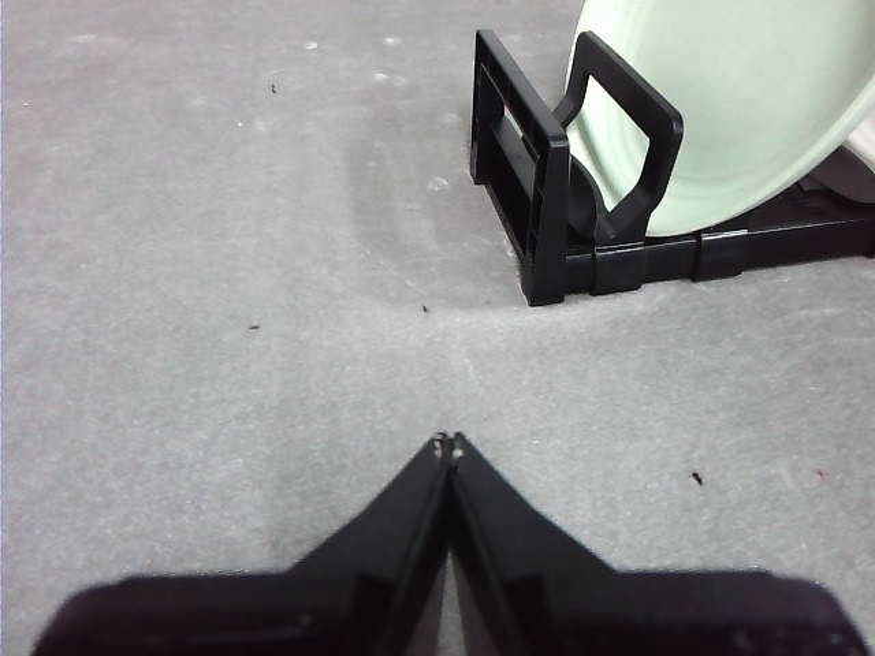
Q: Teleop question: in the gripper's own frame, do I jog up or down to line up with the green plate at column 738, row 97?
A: Up.
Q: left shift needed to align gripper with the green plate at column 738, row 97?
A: Nope.
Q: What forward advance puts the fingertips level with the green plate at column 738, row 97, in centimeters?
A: About 18 cm.
